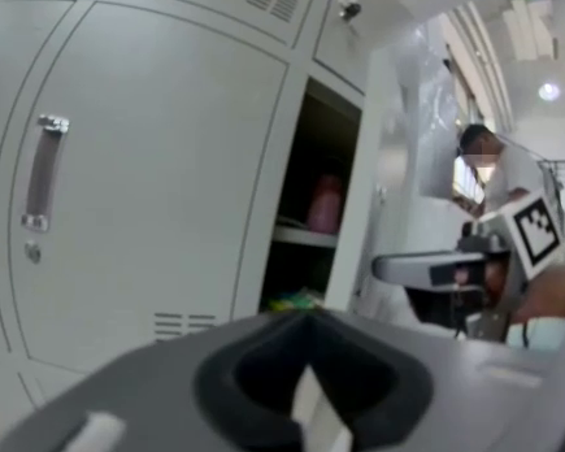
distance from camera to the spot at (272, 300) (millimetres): 408
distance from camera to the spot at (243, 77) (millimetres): 186
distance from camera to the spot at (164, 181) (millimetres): 174
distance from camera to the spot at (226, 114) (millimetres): 187
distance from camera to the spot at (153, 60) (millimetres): 145
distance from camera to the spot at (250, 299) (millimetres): 228
